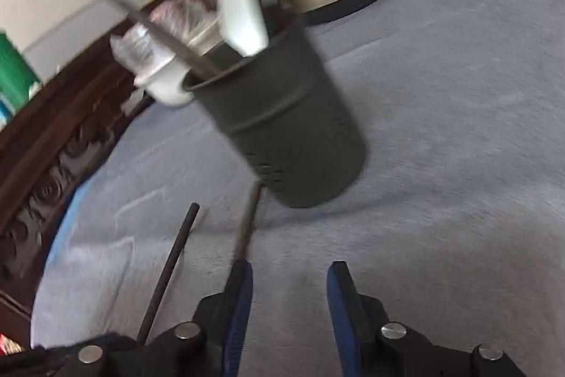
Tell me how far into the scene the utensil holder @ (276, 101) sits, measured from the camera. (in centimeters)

15.2

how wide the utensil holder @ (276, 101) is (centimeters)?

6.3

